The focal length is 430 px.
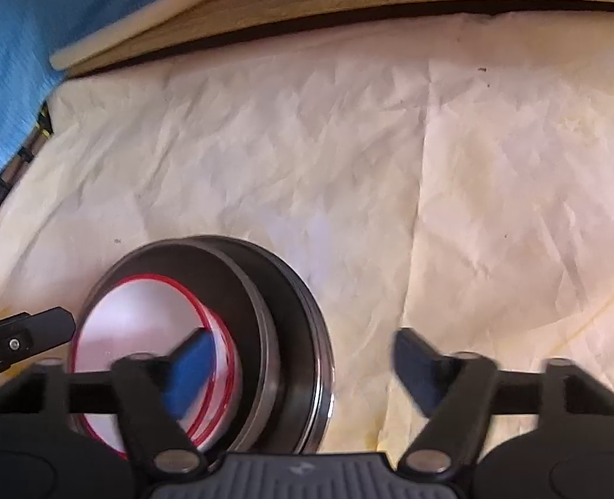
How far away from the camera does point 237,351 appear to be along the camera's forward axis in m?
0.18

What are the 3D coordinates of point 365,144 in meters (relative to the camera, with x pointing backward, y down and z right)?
(-0.271, -0.068, 0.038)

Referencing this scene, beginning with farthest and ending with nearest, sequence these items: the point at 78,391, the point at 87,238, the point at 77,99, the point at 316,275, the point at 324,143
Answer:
the point at 77,99, the point at 87,238, the point at 324,143, the point at 316,275, the point at 78,391

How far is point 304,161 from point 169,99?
0.567ft

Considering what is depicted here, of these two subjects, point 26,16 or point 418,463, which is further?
point 26,16

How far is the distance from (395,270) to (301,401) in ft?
0.29

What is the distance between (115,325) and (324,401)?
102 mm

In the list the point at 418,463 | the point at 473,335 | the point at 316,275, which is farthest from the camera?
the point at 316,275

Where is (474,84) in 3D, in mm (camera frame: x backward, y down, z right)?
(-261, -112, 115)

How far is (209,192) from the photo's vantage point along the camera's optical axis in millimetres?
302

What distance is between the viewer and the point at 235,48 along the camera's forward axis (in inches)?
13.51

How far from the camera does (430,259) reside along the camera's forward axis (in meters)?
0.22

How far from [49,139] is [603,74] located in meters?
0.52

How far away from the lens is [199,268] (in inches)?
7.88

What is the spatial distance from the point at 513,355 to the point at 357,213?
0.398 feet

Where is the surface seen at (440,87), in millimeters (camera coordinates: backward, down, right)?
(-269, -111, 92)

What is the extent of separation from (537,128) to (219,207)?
219mm

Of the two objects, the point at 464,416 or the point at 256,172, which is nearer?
the point at 464,416

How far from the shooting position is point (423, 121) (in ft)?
0.86

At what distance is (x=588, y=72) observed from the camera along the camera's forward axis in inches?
8.86

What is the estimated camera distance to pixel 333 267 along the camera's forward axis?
241mm

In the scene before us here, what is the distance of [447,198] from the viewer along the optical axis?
0.23m

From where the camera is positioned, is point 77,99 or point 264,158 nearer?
point 264,158
